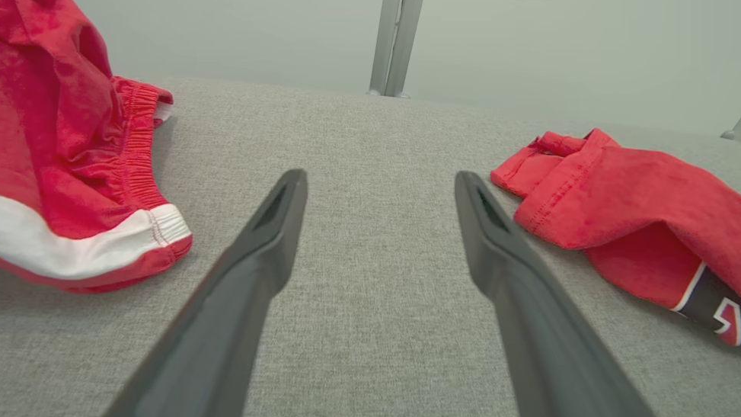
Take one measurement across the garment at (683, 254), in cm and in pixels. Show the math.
True size ≈ 8.2 cm
Endpoints: (658, 303), (721, 181)
Size in the image = √((721 - 658)² + (303 - 181)²) = 137 px
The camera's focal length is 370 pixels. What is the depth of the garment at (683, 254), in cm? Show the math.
Distance = focal length × true size / size in the image = 370 × 8.2 / 137 = 22.1 cm
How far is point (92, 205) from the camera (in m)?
0.18
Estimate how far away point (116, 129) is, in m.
0.24
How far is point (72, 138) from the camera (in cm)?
20.5
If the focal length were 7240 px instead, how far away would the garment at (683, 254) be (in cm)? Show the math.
Distance = focal length × true size / size in the image = 7240 × 8.2 / 137 = 433.3 cm
